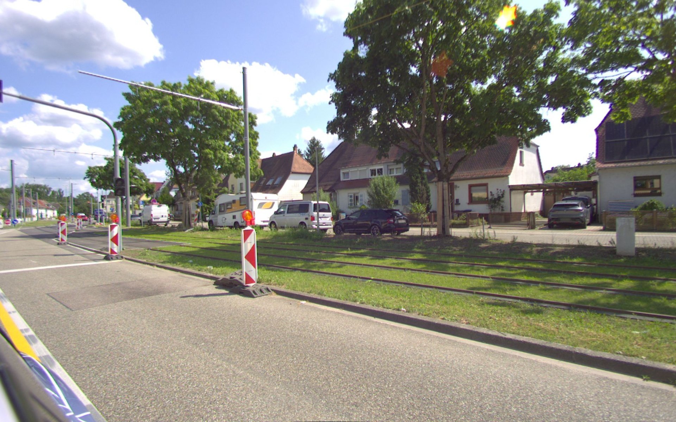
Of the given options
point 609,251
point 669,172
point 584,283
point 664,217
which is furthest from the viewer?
point 669,172

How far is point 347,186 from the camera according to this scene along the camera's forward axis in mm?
37044

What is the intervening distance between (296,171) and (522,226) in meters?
31.1

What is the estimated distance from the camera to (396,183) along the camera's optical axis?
32.5 m

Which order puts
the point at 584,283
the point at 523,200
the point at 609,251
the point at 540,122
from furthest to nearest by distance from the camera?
the point at 523,200
the point at 540,122
the point at 609,251
the point at 584,283

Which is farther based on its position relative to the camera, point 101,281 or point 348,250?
point 348,250

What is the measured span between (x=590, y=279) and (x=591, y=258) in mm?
3012

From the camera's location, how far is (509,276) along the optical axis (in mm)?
7834

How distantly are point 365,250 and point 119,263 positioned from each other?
8.54 metres

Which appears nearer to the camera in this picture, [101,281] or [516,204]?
[101,281]

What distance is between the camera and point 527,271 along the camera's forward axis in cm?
818

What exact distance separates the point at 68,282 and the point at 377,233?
12423 mm

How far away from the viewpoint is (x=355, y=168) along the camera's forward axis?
36650mm

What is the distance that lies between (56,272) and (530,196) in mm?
31267

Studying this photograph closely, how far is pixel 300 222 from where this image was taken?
70.3 ft

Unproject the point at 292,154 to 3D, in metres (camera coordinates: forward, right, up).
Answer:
(50.44, -5.74, 7.79)

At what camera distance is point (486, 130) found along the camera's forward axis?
47.0 feet

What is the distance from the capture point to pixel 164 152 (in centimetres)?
2734

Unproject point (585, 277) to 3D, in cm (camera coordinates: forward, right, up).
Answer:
(743, 534, -139)

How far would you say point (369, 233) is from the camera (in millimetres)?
17741

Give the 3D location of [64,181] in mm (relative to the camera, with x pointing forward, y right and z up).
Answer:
(57290, -43807, 4552)

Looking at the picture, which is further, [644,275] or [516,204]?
[516,204]

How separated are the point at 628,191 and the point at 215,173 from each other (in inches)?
1175
